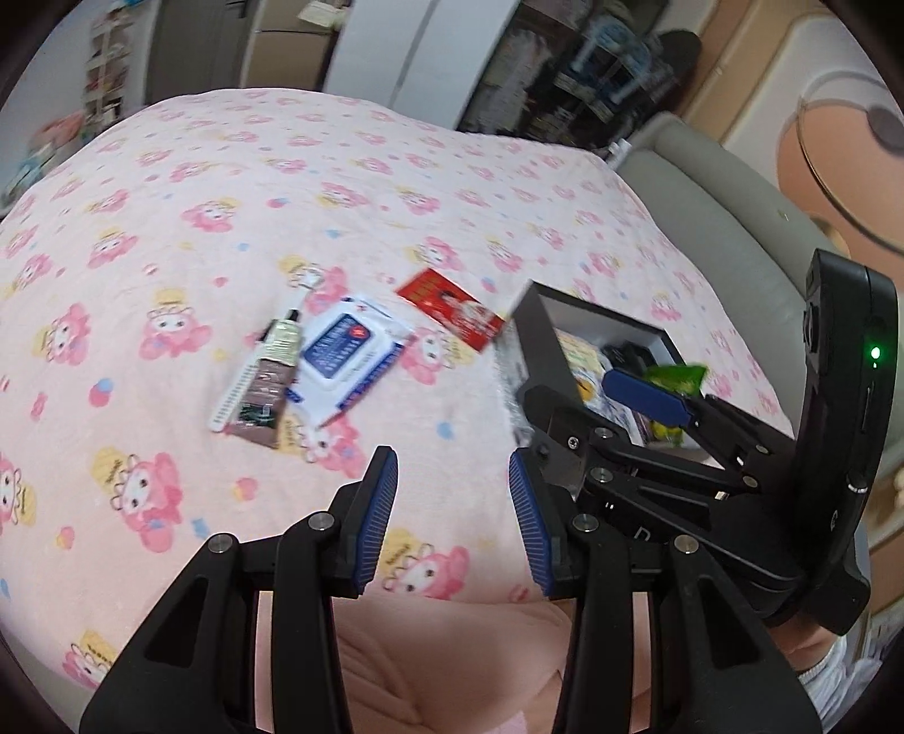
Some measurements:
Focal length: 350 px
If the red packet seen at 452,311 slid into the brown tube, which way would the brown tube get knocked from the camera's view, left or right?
Left.

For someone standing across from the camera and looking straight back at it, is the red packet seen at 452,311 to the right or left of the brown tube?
Left.

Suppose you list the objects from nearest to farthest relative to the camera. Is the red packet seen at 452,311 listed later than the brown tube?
Yes.

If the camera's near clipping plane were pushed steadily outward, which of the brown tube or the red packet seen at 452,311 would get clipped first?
The brown tube.

